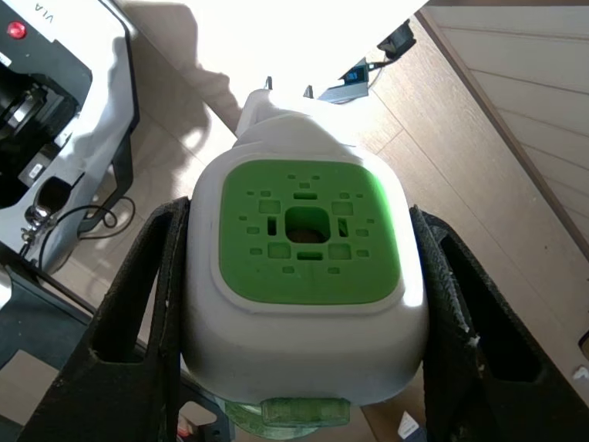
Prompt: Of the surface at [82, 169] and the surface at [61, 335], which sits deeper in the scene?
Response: The surface at [82, 169] sits farther back.

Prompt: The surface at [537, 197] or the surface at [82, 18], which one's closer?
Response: It looks like the surface at [82, 18] is nearer.

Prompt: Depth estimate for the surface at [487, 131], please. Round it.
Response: The camera is 1.30 metres from the surface at [487, 131].

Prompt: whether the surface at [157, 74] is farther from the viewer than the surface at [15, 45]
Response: yes

